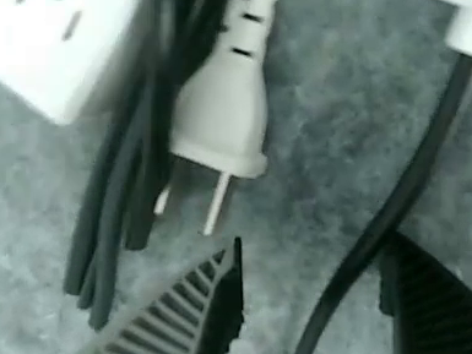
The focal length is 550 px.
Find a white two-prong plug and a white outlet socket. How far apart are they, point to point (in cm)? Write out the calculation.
White two-prong plug: at (221, 108), depth ≈ 11.8 cm
White outlet socket: at (49, 5), depth ≈ 11.1 cm
Offset across the image ≈ 3.9 cm
Depth offset = 11.8 - 11.1 = 0.7 cm
Distance = √(offset across the image² + depth offset²) = √(3.9² + 0.7²) = 4.0 cm
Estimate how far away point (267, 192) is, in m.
0.131
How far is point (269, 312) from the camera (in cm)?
14.0
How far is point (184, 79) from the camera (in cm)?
11.7
